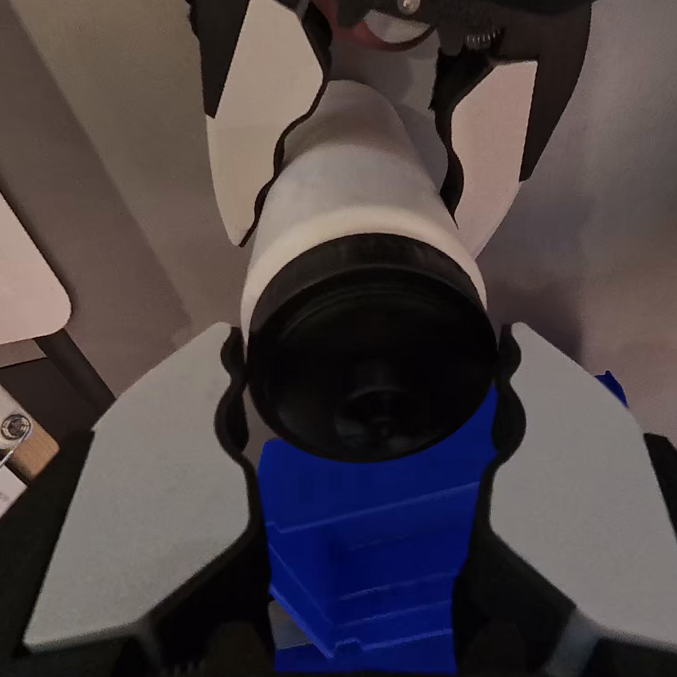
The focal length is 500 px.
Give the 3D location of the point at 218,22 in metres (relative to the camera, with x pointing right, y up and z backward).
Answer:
(-0.032, 0.087, -0.150)

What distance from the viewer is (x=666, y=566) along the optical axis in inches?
2.44

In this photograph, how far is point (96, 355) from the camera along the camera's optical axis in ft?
1.235

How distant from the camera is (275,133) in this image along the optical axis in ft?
0.562

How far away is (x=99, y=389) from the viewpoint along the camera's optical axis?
15.55 inches

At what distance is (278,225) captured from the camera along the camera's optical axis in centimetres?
14.2

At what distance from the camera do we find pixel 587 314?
0.368m

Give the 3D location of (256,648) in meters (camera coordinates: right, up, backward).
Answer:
(-0.009, -0.036, -0.056)

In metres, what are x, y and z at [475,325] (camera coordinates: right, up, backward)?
(0.034, 0.002, -0.120)

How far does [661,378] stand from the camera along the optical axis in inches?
16.07

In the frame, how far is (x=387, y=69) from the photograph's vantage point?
0.274 metres

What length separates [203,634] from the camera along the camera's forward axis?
67 mm
